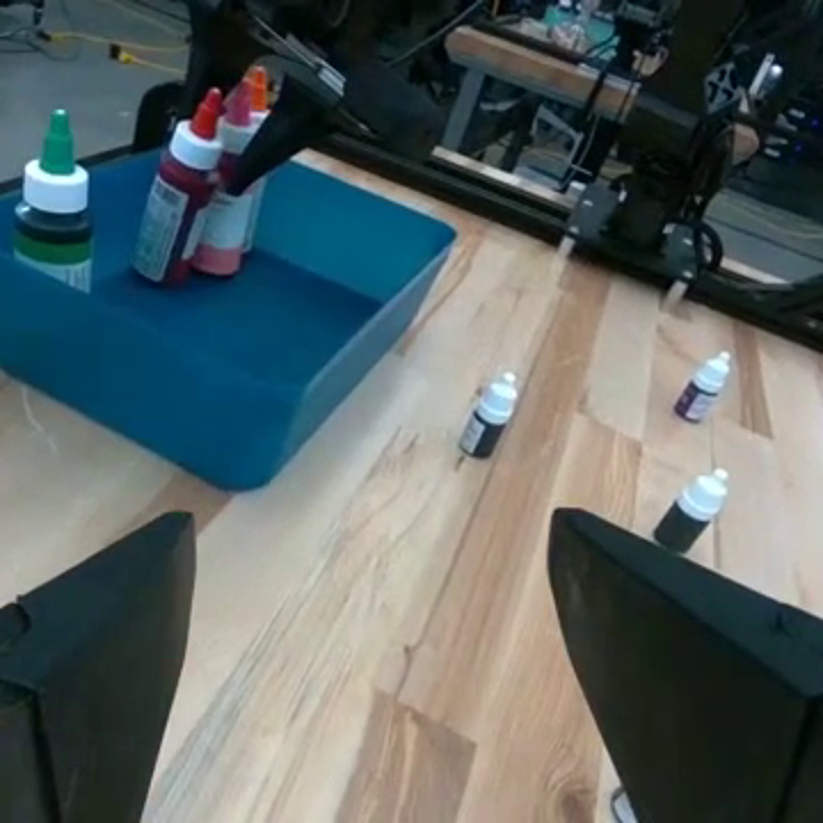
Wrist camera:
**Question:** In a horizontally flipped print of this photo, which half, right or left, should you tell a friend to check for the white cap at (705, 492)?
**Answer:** left

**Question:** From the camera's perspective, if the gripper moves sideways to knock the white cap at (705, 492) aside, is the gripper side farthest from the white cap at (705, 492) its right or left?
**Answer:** left

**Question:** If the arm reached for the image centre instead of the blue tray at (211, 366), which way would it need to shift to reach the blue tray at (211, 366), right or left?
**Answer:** left

